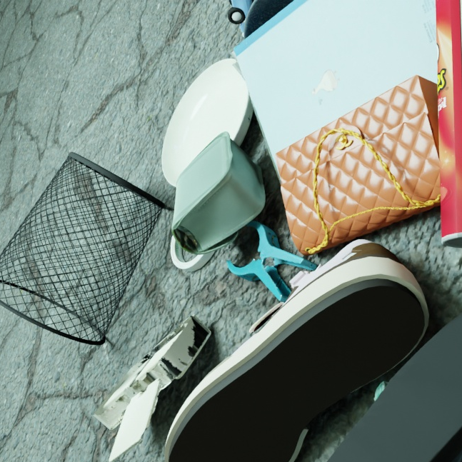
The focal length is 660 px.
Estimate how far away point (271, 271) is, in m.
0.680
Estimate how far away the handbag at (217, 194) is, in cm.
74.7
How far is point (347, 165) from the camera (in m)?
0.570
